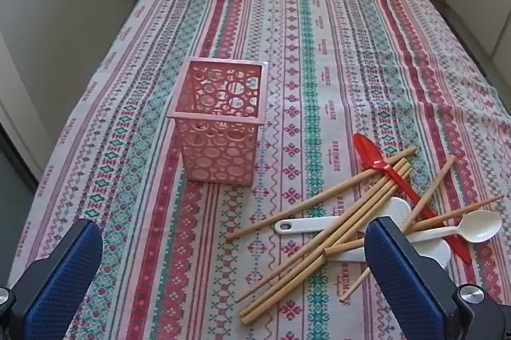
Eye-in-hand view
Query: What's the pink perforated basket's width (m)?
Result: Maybe 0.072 m.
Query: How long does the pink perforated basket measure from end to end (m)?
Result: Best guess, 0.120 m.
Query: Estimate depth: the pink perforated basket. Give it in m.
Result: Roughly 0.296 m.
